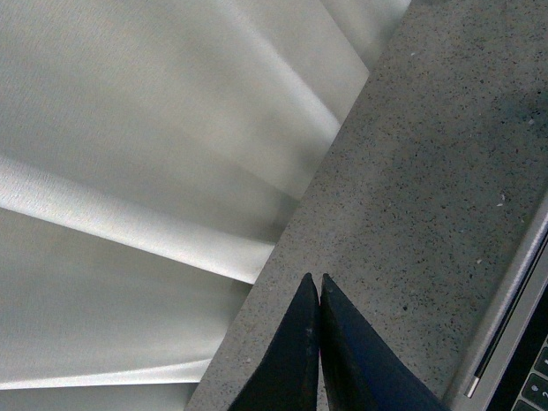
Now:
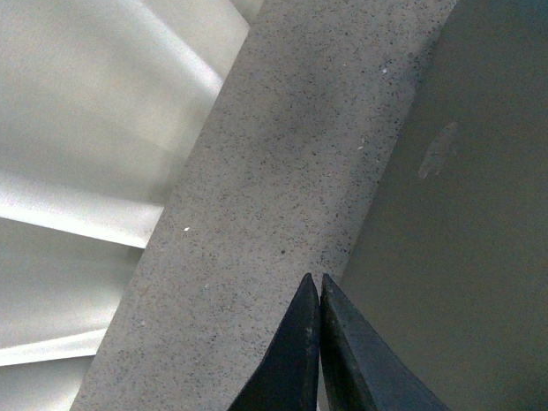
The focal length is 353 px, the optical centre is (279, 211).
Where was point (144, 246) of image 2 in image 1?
[253, 282]
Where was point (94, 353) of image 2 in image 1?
[198, 381]
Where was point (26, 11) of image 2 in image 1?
[185, 70]
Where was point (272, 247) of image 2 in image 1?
[392, 301]
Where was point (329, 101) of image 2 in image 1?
[461, 151]
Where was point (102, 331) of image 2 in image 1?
[207, 360]
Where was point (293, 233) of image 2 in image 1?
[417, 290]
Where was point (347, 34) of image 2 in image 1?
[482, 81]
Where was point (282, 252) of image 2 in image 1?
[404, 308]
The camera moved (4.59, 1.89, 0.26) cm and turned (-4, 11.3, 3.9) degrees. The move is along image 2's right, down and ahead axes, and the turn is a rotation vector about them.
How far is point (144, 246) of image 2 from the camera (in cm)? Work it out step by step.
Same point in image 1: (253, 282)
Lens distortion: small
Without the rotation = (253, 282) rotated by (4, -11.3, -3.9) degrees = (186, 263)
Shift in x = 186 - 144 = 42 px
Pixels from centre = 186 - 279 = -93 px
Depth = (focal length * move right - pixels from centre * move ahead) / shift = (353 * 4.59 - (-93) * 0.26) / 42 = (1620.27 - (-24.18)) / 42 = 1644.45 / 42 = 39.2 cm
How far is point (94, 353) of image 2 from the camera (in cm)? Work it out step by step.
Same point in image 1: (198, 381)
Lens distortion: small
Without the rotation = (198, 381) rotated by (4, -11.3, -3.9) degrees = (136, 369)
Shift in x = 136 - 94 = 42 px
Pixels from centre = 136 - 279 = -143 px
Depth = (focal length * move right - pixels from centre * move ahead) / shift = (353 * 4.59 - (-143) * 0.26) / 42 = (1620.27 - (-37.18)) / 42 = 1657.45 / 42 = 39.5 cm
